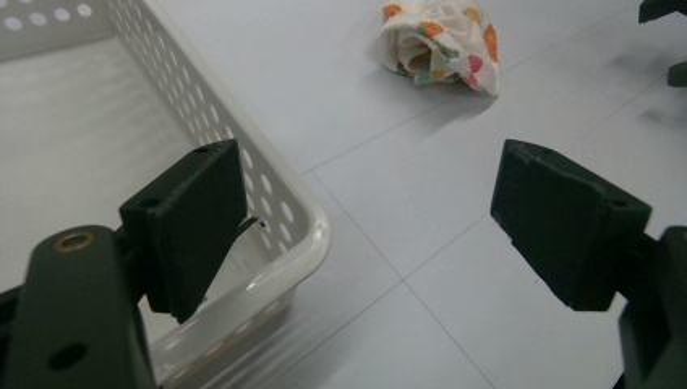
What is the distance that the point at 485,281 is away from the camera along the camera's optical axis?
0.682 ft

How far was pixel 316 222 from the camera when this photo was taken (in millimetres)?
117

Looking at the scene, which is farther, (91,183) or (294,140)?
(294,140)

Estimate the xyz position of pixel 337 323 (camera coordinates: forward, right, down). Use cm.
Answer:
(18.2, -0.3, 6.7)

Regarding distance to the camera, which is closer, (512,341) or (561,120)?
(512,341)

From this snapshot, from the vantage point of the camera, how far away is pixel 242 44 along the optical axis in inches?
11.83

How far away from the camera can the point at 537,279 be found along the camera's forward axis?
0.701 feet

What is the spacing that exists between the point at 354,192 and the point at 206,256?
0.494ft

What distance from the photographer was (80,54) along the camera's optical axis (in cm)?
26.4

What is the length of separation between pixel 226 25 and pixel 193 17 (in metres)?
0.03

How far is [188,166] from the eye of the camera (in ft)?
0.29

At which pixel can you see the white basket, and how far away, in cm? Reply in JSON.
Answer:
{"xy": [284, 211], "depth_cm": 13.7}

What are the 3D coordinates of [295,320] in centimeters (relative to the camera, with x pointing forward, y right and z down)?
(18.0, -2.5, 6.4)

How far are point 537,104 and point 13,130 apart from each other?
0.39 m

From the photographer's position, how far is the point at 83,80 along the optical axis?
0.25 meters

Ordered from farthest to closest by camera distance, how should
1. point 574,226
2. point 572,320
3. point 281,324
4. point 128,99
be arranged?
point 128,99
point 572,320
point 281,324
point 574,226

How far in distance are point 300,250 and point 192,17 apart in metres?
0.30

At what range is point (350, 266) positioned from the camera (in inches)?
7.91
